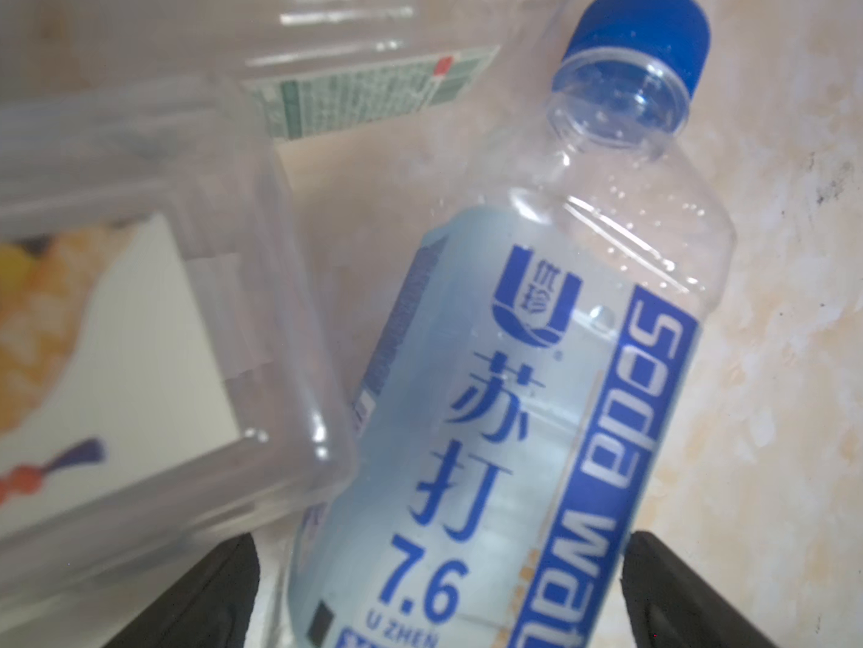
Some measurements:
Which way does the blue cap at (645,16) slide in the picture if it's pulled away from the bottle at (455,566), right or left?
right
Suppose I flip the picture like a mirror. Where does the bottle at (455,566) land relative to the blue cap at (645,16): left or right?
right
